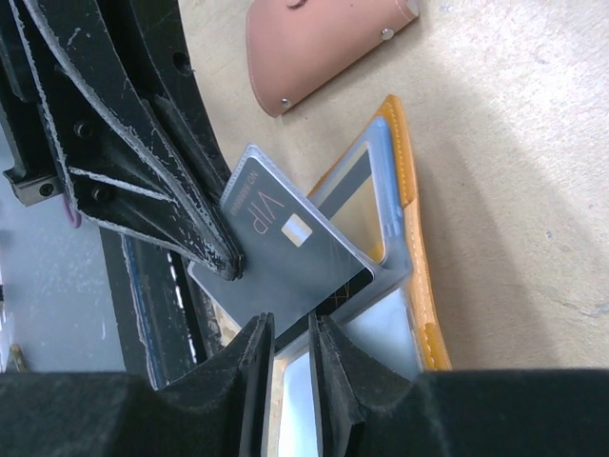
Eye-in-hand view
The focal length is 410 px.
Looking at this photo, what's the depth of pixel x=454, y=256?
around 0.195 m
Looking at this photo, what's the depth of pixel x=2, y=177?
around 0.735 m
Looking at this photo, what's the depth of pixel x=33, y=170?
around 0.167 m
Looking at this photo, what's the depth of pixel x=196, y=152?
around 0.155 m
